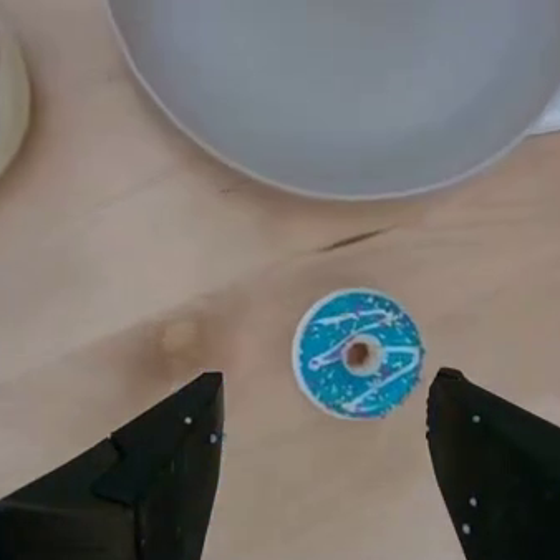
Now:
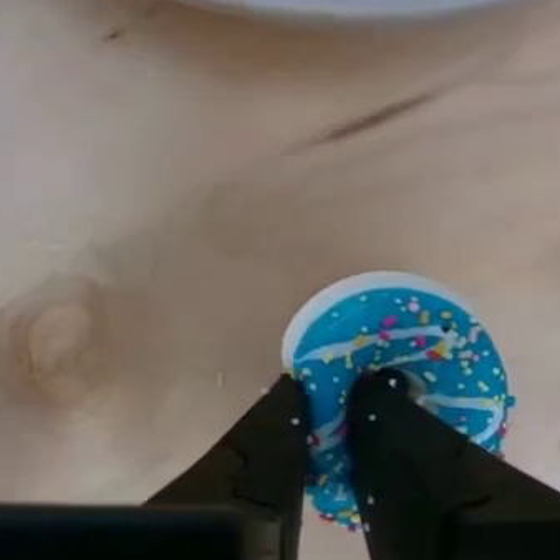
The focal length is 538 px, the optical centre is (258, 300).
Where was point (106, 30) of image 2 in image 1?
[220, 188]
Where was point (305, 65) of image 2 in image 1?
[317, 212]
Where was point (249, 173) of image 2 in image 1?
[285, 262]
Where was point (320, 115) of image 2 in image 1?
[323, 236]
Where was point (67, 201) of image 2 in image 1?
[192, 268]
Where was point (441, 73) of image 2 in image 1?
[386, 221]
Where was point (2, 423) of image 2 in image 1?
[140, 383]
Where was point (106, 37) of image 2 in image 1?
[222, 191]
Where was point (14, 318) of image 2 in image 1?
[156, 326]
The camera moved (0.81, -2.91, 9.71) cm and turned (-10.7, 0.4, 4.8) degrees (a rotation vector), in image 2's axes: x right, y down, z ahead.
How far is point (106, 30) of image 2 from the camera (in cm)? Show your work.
Match in image 1: (220, 188)
Lens distortion: small
Without the rotation = (220, 188) rotated by (10.7, -0.4, -4.8) degrees = (200, 82)
Shift in x = 200 - 106 = 94 px
Pixels from centre = 200 - 258 = -58 px
Depth = (focal length * move right - pixels from centre * move ahead) / shift = (538 * 0.81 - (-58) * 9.71) / 94 = (435.78 - (-563.18)) / 94 = 998.96 / 94 = 10.6 cm
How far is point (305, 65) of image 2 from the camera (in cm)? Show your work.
Match in image 1: (317, 212)
Lens distortion: small
Without the rotation = (317, 212) rotated by (10.7, -0.4, -4.8) degrees = (304, 100)
Shift in y = 100 - 65 = 35 px
Pixels from centre = 100 - 300 = -200 px
Depth = (focal length * move down - pixels from centre * move ahead) / shift = (538 * (-2.91) - (-200) * 9.71) / 35 = (-1565.58 - (-1942)) / 35 = 376.42 / 35 = 10.8 cm
